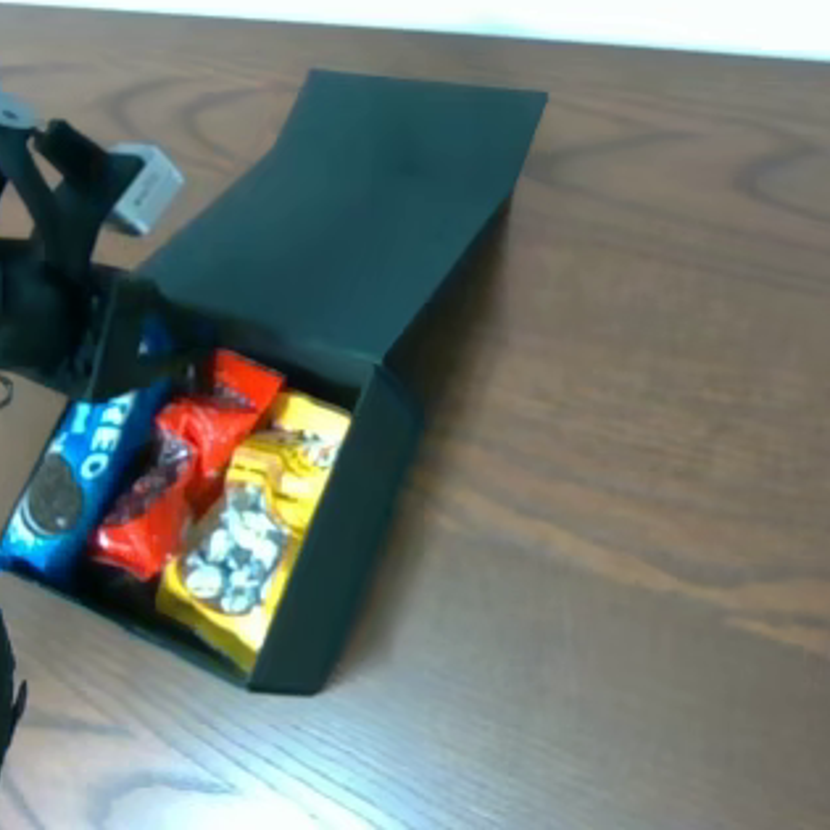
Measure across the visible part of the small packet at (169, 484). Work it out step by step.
True span: about 14.1 cm
Opposite edges: (121, 568), (244, 359)
Span in the image = sqrt((244 - 121)^2 + (568 - 359)^2) = 243 px
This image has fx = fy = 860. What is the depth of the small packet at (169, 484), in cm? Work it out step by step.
Distance from the camera = focal length * true span / span in the image = 860 * 14.1 / 243 = 49.9 cm
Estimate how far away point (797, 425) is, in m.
0.46
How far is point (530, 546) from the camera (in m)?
0.48
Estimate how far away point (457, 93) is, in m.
0.62
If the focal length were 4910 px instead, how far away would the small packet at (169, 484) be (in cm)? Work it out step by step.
Distance from the camera = focal length * true span / span in the image = 4910 * 14.1 / 243 = 284.9 cm
